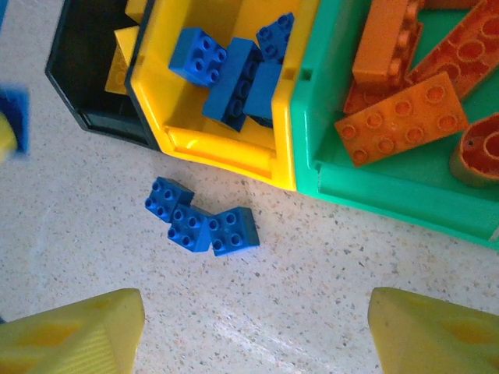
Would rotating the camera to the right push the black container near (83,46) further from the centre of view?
Yes
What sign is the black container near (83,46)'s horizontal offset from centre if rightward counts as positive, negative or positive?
Negative
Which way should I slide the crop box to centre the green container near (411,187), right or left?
Right
